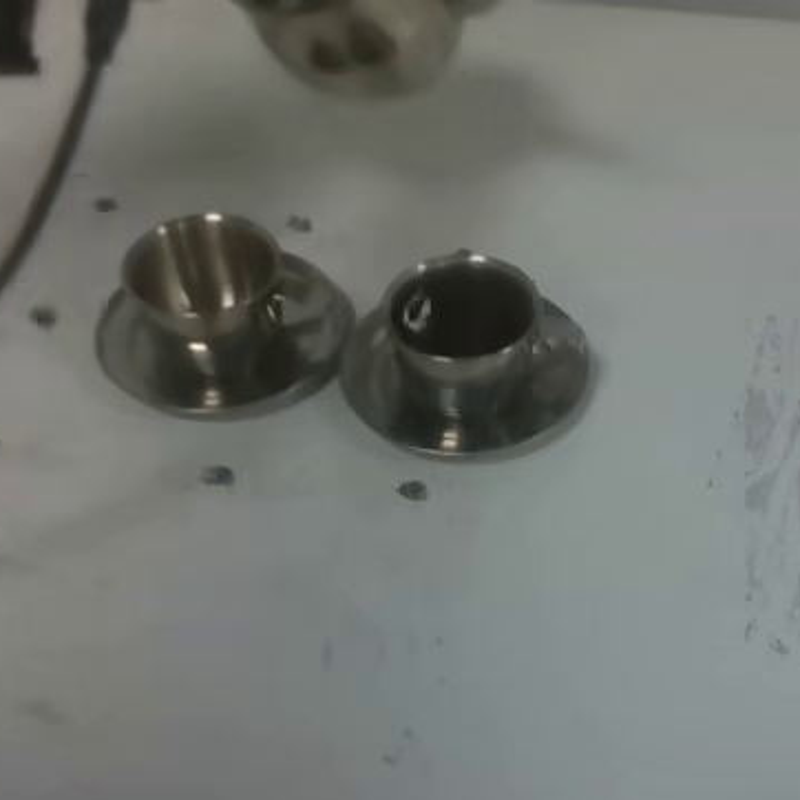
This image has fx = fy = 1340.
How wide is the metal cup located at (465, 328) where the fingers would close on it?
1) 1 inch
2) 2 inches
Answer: 2
